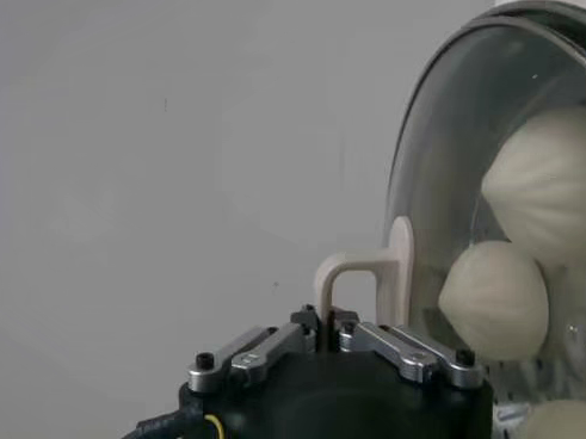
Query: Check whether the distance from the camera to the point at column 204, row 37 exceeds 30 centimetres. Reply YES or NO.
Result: YES
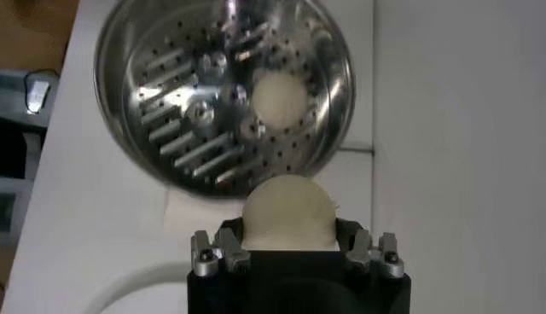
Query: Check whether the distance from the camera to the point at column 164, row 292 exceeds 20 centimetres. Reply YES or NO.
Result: YES
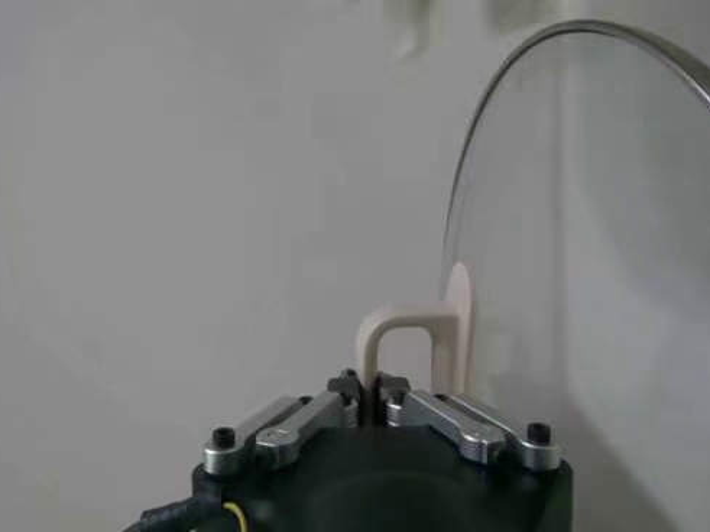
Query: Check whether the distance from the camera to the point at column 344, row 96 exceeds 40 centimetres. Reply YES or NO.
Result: YES
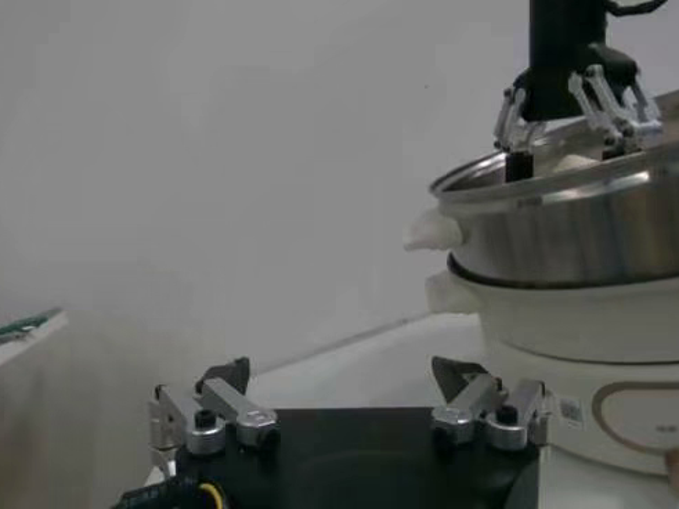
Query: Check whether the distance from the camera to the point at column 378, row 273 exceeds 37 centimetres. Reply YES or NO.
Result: YES
